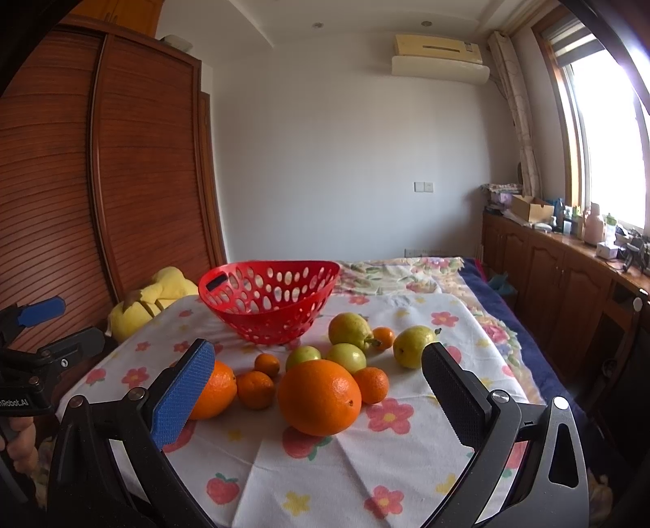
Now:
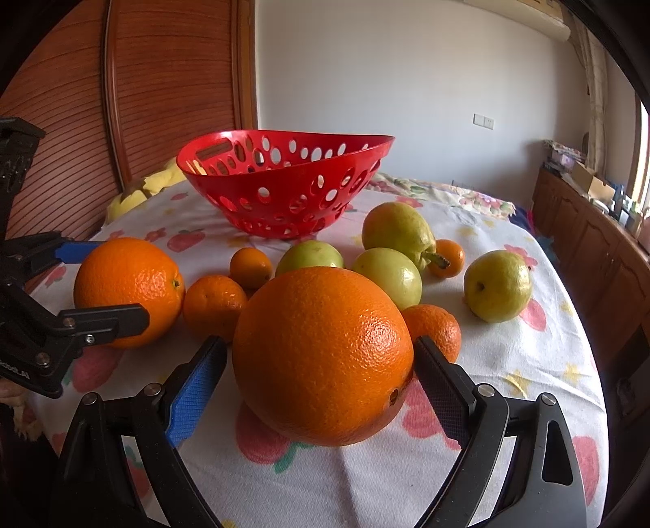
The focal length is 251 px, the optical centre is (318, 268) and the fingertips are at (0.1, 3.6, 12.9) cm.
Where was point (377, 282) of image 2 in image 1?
[339, 362]
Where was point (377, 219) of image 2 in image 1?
[335, 326]
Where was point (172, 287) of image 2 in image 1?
[232, 380]
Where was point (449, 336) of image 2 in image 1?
[379, 380]
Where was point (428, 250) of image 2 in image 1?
[368, 337]
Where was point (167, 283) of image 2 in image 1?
[231, 379]
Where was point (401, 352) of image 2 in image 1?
[352, 388]
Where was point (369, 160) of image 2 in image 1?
[326, 292]
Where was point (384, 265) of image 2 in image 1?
[342, 353]
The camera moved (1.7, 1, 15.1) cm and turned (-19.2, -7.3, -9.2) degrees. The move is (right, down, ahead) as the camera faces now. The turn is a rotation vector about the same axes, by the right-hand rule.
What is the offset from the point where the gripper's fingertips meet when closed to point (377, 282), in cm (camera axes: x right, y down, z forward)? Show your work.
Same point in image 1: (339, 362)
Lens distortion: small
Corrected for the turn = (339, 362) rotated by (19.2, 7.3, 9.2) degrees = (361, 279)
Disparity in x = 361 - 377 = -16 px
Pixels from centre = 361 - 318 = 43 px
Depth = (focal length × move right - pixels from centre × move ahead) / disparity = (251 × 1.7 - 43 × 15.1) / (-16) = (426.7 - 649.3) / (-16) = -222.6 / (-16) = 13.9 cm
Right of the camera = (x - centre x) × depth / focal length = (377 - 318) × 13.9 / 251 = 3.3 cm
Down from the camera = (y - centre y) × depth / focal length = (282 - 268) × 13.9 / 251 = 0.8 cm
Offset = (right, down, depth) - fingertips = (3.3, 0.8, 13.9) - (0.1, 3.6, 12.9) = (3.2, -2.8, 1.0) cm
Would closing now pinch that exact spot? no
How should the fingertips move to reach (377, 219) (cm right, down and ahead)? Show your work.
Same point in image 1: (335, 326)
Lens distortion: too large to triangulate
Estimated depth ≈ 19.8 cm
Right of the camera ≈ 4.8 cm
Down from the camera ≈ -4.0 cm
Offset = (right, down, depth) - fingertips = (4.8, -4.0, 19.8) - (0.1, 3.6, 12.9) = (4.7, -7.6, 6.9) cm
Would closing now pinch that exact spot? no
